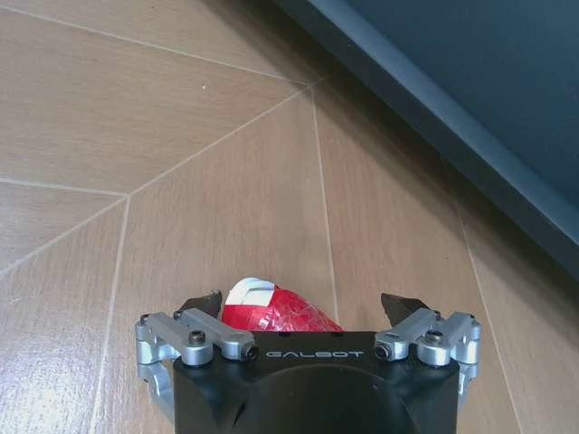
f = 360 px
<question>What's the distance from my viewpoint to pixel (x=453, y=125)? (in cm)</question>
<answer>27.2 centimeters</answer>
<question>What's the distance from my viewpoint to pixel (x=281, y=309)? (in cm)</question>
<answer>19.3 centimeters</answer>
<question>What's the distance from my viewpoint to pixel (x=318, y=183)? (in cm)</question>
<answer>30.4 centimeters</answer>
